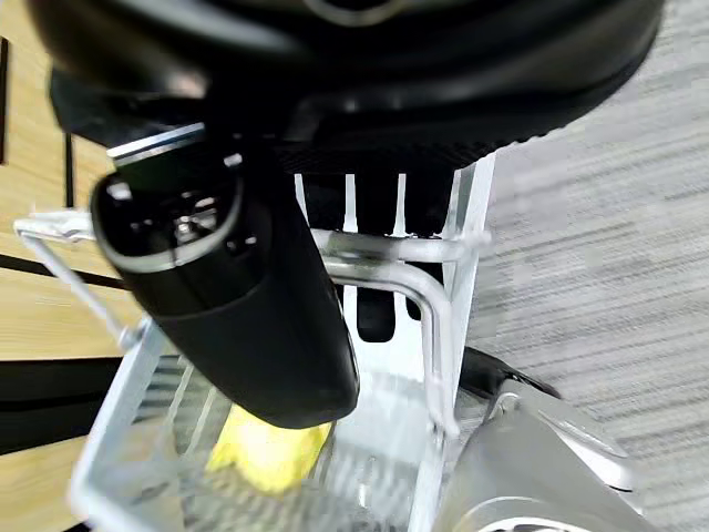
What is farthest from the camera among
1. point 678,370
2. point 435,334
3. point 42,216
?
point 678,370

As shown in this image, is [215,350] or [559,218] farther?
[559,218]

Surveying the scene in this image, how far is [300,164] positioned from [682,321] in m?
0.73

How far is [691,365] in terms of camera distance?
1.734ft

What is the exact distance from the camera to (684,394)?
20.60 inches

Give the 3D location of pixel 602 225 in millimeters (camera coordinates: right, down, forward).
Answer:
(441, -92, 591)

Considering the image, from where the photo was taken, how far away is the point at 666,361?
53.6 centimetres

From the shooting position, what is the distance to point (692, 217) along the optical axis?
1.857 ft

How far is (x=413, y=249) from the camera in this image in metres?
0.10

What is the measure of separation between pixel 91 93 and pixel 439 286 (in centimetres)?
8.7

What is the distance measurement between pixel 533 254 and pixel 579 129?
0.858ft

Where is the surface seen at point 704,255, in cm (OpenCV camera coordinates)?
(58.9, -3.7, 55.3)

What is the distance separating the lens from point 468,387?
54.2cm

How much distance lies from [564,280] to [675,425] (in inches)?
10.72

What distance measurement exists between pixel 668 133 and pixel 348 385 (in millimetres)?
818

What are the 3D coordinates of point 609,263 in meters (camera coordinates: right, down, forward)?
(0.444, -0.024, 0.578)

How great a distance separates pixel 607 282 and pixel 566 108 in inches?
25.84

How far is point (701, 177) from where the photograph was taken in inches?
22.58

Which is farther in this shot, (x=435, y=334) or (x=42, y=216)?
(x=42, y=216)

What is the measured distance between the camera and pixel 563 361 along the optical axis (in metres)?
0.56

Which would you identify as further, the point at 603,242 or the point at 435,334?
the point at 603,242

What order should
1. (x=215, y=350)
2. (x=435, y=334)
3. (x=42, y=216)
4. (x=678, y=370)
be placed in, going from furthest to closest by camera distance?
1. (x=678, y=370)
2. (x=42, y=216)
3. (x=435, y=334)
4. (x=215, y=350)

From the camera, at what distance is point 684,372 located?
52.9 centimetres
